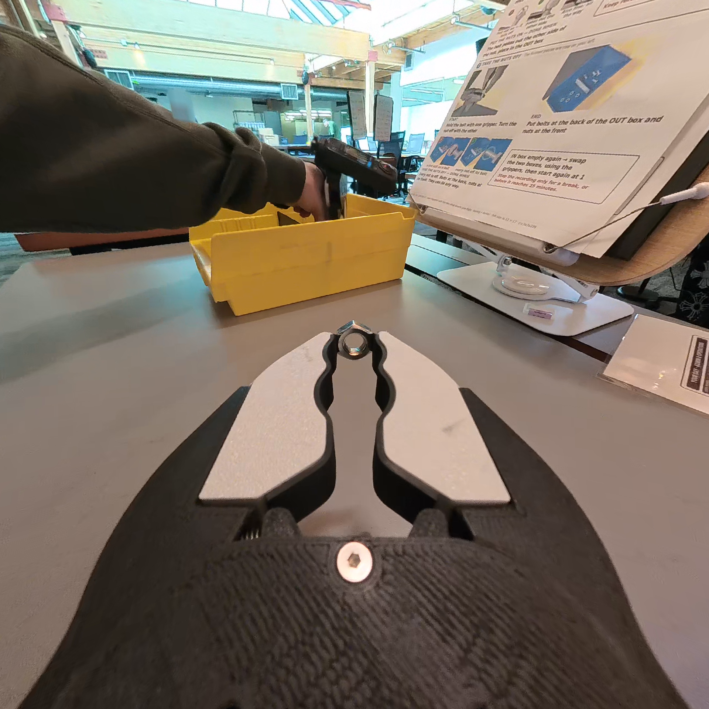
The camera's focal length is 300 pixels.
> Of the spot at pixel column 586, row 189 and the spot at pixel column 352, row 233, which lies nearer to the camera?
the spot at pixel column 586, row 189
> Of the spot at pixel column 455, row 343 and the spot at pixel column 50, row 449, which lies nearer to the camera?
the spot at pixel column 50, row 449
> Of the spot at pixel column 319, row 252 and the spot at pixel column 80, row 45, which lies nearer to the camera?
the spot at pixel column 319, row 252
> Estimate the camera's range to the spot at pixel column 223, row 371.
0.287 m
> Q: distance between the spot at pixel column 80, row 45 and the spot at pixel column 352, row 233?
7.522 m
